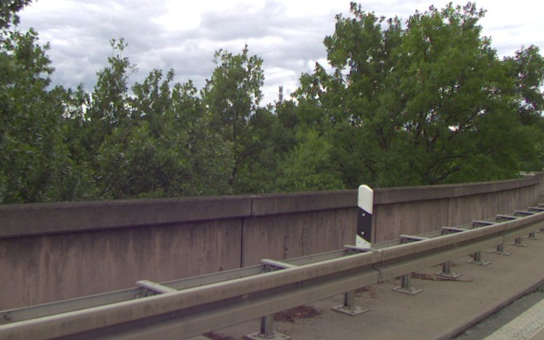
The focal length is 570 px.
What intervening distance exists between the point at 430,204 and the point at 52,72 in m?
12.5

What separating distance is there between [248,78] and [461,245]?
16.3 m

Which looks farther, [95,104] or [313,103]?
[313,103]

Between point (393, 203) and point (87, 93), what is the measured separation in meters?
12.1

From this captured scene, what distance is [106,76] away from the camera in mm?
17199

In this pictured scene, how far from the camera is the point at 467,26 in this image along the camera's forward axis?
2477 cm

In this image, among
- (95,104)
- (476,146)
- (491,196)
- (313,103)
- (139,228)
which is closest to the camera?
(139,228)

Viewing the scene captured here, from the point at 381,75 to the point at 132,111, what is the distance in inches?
461

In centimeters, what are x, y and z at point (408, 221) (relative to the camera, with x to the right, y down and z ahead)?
(208, 77, 920)

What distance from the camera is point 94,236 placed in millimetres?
4377

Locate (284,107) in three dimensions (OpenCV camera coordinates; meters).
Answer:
(0.48, -2.65, 25.33)

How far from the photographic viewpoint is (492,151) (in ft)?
84.7

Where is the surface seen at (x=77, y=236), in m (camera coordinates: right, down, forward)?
(-1.51, 0.50, 4.25)

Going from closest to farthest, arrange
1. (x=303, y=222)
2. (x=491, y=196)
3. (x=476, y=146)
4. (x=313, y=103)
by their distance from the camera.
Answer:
(x=303, y=222) → (x=491, y=196) → (x=476, y=146) → (x=313, y=103)

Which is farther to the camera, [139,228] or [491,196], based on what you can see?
[491,196]

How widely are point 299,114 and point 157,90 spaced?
21.1 feet

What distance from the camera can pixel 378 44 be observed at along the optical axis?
23.9m

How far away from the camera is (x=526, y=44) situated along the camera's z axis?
2351 cm

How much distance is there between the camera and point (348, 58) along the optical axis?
81.6 ft

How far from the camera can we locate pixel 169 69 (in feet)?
61.4

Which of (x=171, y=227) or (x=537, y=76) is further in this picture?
(x=537, y=76)

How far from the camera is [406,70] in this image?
2226cm

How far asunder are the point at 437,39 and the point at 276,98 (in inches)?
304
